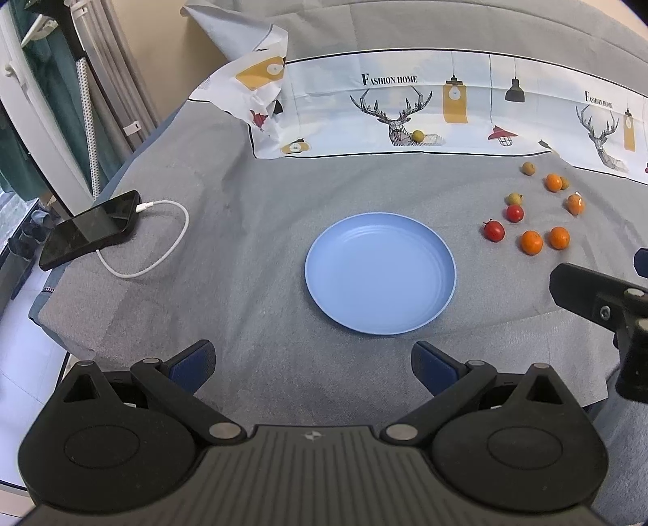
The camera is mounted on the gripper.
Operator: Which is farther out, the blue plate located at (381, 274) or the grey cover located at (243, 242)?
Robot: The grey cover.
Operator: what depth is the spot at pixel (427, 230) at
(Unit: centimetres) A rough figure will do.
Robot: Roughly 40 cm.
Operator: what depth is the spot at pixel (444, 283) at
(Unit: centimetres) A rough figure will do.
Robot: Roughly 36 cm.
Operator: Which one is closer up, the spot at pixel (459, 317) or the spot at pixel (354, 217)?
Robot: The spot at pixel (459, 317).
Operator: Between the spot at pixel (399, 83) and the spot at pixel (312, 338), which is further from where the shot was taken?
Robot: The spot at pixel (399, 83).
